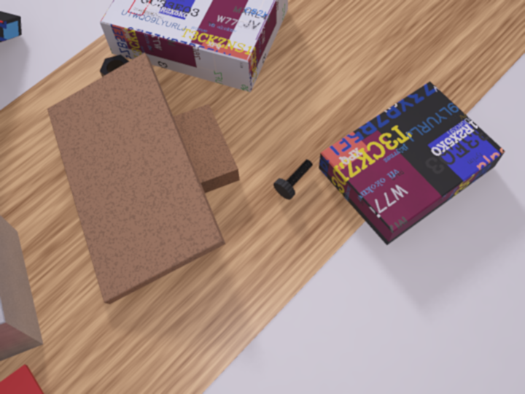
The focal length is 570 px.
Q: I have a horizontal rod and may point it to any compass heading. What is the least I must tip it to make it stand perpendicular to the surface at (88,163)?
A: Roughly 74°
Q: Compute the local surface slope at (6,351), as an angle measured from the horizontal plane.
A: Roughly 90°
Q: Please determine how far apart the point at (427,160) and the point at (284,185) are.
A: Roughly 87 mm
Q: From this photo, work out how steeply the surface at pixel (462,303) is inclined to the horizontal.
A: Roughly 0°
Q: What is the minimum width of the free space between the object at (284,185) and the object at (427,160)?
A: Roughly 4 mm
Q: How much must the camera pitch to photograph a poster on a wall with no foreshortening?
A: Roughly 64°
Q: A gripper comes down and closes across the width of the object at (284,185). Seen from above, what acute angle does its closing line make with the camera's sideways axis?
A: Roughly 44°
